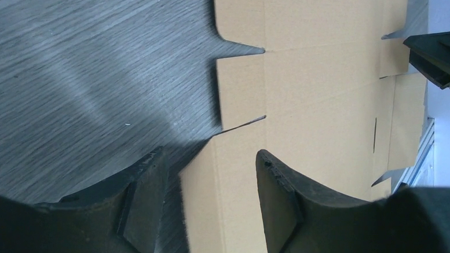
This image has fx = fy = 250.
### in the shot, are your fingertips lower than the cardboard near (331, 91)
Yes.

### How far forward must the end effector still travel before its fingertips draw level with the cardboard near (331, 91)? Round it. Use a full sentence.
In the pointing direction, the distance still to close between the jaws and the cardboard near (331, 91) is 13 cm.

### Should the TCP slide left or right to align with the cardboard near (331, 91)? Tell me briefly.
Measured against the claw, the cardboard near (331, 91) lies right.

